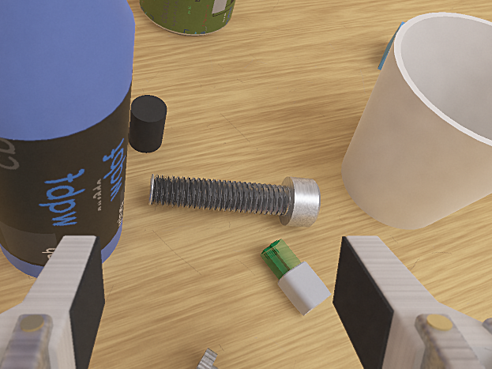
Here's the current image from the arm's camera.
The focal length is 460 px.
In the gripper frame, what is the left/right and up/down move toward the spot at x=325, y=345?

Just 0.052 metres right and 0.071 metres down.

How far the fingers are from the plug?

Something like 0.085 metres.

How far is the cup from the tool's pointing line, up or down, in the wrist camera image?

Go 0.015 metres up.

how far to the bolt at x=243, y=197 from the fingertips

0.090 metres from the fingertips.

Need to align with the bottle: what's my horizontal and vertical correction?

0.047 metres left and 0.048 metres up.

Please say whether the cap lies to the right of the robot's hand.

No.

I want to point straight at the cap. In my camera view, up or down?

The answer is up.

